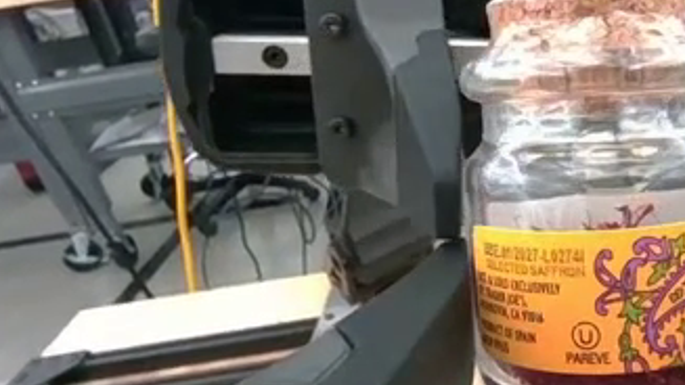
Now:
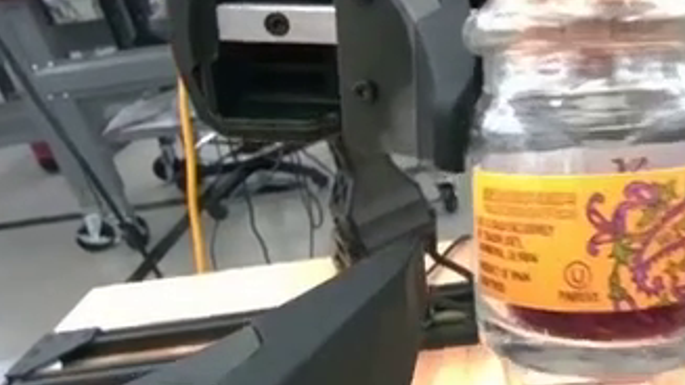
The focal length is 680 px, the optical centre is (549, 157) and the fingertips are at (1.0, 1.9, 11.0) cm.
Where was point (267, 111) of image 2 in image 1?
[265, 144]
